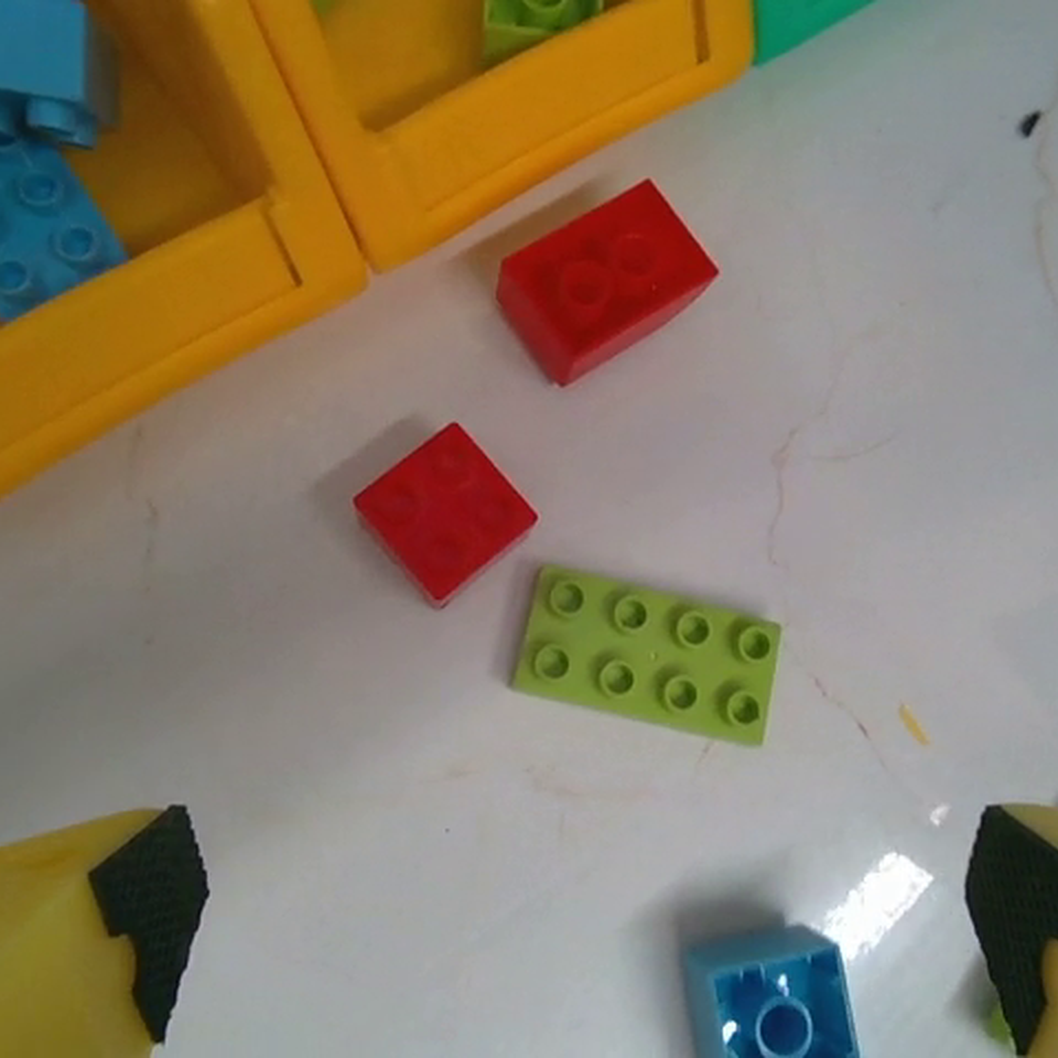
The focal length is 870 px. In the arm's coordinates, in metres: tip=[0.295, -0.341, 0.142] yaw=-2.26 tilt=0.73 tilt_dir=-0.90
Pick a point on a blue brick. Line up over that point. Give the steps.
Blue brick: at (768, 1017)
Spot straight below the gripper: (487, 802)
Offset right in the picture ≈ 0.062 m
Offset up in the picture ≈ -0.046 m
Picture right, in the arm's axes = (cos(yaw), sin(yaw)) = (cos(-2.26), sin(-2.26)) = (-0.636, -0.772)
Picture up, in the arm's axes = (-sin(yaw), cos(yaw)) = (0.772, -0.636)
Move = offset right × picture right + offset up × picture up = 0.062 × (-0.636, -0.772) + (-0.046) × (0.772, -0.636) = (-0.075, -0.019) m
New position = tip + move = (0.295, -0.341) + (-0.075, -0.019) = (0.220, -0.360) m
Distance to move = √((-0.075)² + (-0.019)²) = 0.077 m
Lined up to begin with (within 0.02 m)? 0.077 ≥ 0.02, so no
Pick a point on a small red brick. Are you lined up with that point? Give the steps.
Small red brick: at (448, 514)
Spot straight below the gripper: (487, 802)
Offset right in the picture ≈ -0.011 m
Offset up in the picture ≈ 0.066 m
Picture right, in the arm's axes = (cos(yaw), sin(yaw)) = (cos(-2.26), sin(-2.26)) = (-0.636, -0.772)
Picture up, in the arm's axes = (-sin(yaw), cos(yaw)) = (0.772, -0.636)
Move = offset right × picture right + offset up × picture up = -0.011 × (-0.636, -0.772) + 0.066 × (0.772, -0.636) = (0.058, -0.033) m
New position = tip + move = (0.295, -0.341) + (0.058, -0.033) = (0.353, -0.374) m
Distance to move = √(0.058² + (-0.033)²) = 0.067 m
Lined up (within 0.02 m)? 0.067 ≥ 0.02, so no
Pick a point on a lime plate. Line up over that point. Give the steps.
Lime plate: at (646, 653)
Spot straight below the gripper: (487, 802)
Offset right in the picture ≈ 0.038 m
Offset up in the picture ≈ 0.035 m
Picture right, in the arm's axes = (cos(yaw), sin(yaw)) = (cos(-2.26), sin(-2.26)) = (-0.636, -0.772)
Picture up, in the arm's axes = (-sin(yaw), cos(yaw)) = (0.772, -0.636)
Move = offset right × picture right + offset up × picture up = 0.038 × (-0.636, -0.772) + 0.035 × (0.772, -0.636) = (0.003, -0.052) m
New position = tip + move = (0.295, -0.341) + (0.003, -0.052) = (0.298, -0.393) m
Distance to move = √(0.003² + (-0.052)²) = 0.052 m
Lined up to begin with (within 0.02 m)? 0.052 ≥ 0.02, so no
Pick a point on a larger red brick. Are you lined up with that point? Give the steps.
Larger red brick: at (609, 274)
Spot straight below the gripper: (487, 802)
Offset right in the picture ≈ 0.027 m
Offset up in the picture ≈ 0.129 m
Picture right, in the arm's axes = (cos(yaw), sin(yaw)) = (cos(-2.26), sin(-2.26)) = (-0.636, -0.772)
Picture up, in the arm's axes = (-sin(yaw), cos(yaw)) = (0.772, -0.636)
Move = offset right × picture right + offset up × picture up = 0.027 × (-0.636, -0.772) + 0.129 × (0.772, -0.636) = (0.082, -0.103) m
New position = tip + move = (0.295, -0.341) + (0.082, -0.103) = (0.377, -0.444) m
Distance to move = √(0.082² + (-0.103)²) = 0.132 m
Lined up (within 0.02 m)? 0.132 ≥ 0.02, so no
